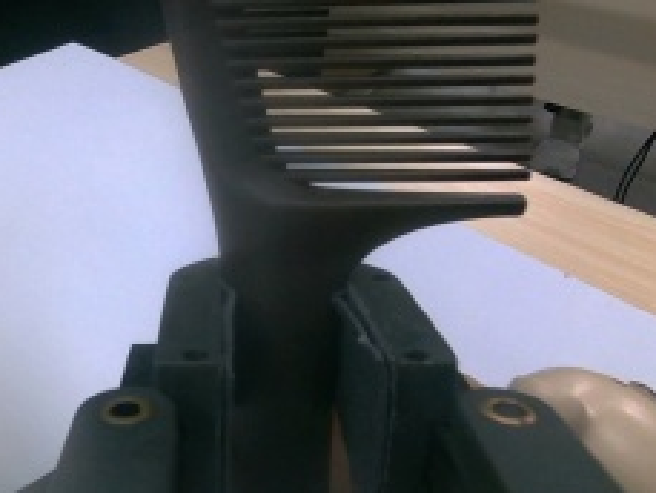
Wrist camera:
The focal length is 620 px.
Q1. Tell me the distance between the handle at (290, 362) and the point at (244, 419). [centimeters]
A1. Straight line: 1.3 cm.

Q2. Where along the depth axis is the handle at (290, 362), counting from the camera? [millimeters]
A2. Looks like 89 mm.

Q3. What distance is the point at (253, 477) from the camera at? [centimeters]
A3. I'd say 9.5 cm.

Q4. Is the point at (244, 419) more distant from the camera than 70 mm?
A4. yes

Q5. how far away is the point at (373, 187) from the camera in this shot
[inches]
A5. Around 3.1 in.

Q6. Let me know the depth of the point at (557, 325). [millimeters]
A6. It's 247 mm away.

